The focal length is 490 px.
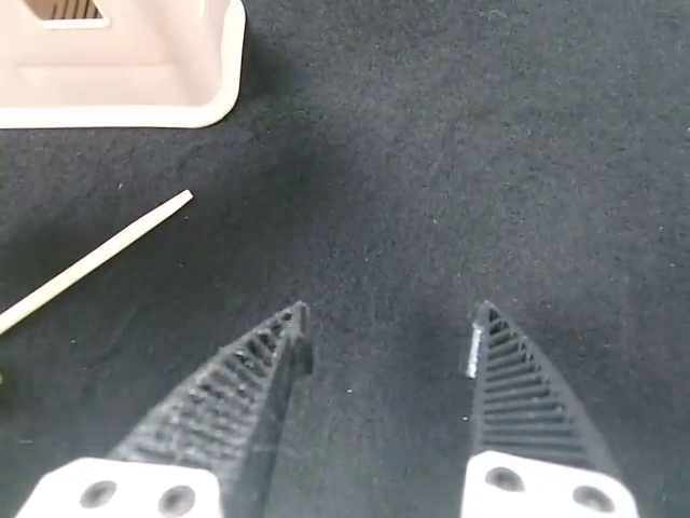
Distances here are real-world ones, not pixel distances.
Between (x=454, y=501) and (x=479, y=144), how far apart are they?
131 millimetres

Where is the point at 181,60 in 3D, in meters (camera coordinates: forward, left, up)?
(0.175, 0.056, 0.068)

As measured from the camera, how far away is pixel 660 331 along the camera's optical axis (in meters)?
0.172

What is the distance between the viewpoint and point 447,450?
0.536ft

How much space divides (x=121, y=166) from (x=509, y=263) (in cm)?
15.8

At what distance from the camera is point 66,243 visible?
0.627 ft

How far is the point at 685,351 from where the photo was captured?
16.9 cm

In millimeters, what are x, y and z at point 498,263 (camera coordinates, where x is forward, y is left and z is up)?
(182, -59, -4)

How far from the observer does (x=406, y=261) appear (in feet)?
0.602

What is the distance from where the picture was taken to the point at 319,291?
0.181 m

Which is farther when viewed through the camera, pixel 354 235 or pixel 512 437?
pixel 354 235

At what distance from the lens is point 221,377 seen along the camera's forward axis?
0.104 meters

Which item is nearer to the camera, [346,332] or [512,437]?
[512,437]

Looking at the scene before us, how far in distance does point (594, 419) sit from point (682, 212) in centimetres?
8.6

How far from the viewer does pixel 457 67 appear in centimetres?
20.8

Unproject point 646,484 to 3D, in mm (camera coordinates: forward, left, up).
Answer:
(158, -99, -75)

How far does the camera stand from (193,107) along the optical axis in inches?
7.88

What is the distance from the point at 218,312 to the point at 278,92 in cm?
9.6

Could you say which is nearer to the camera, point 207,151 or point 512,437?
point 512,437

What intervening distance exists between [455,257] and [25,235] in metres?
0.167

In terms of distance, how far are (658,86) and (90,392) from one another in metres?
0.251
